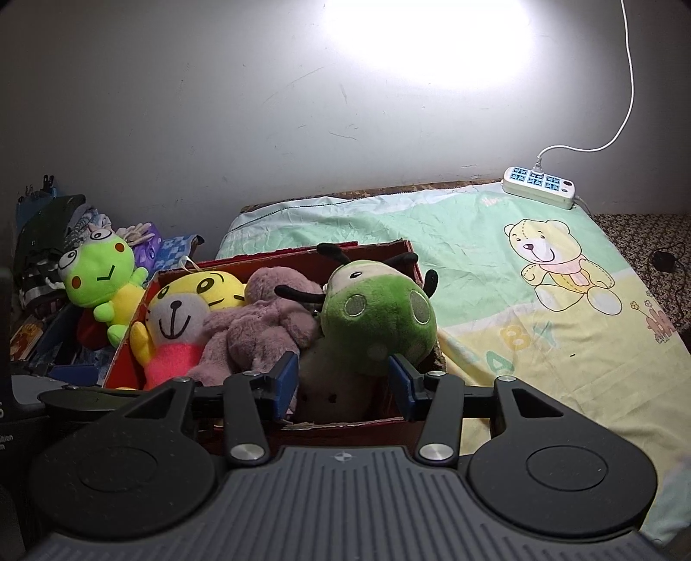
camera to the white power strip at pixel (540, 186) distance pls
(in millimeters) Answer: about 585 mm
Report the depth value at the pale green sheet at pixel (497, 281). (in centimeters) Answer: about 44.1 cm
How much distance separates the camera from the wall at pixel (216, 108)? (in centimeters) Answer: about 58.1 cm
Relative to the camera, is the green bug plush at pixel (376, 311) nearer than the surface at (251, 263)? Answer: yes
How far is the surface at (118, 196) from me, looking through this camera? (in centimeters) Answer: about 68.8 cm
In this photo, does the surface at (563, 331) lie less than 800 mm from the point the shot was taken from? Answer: yes
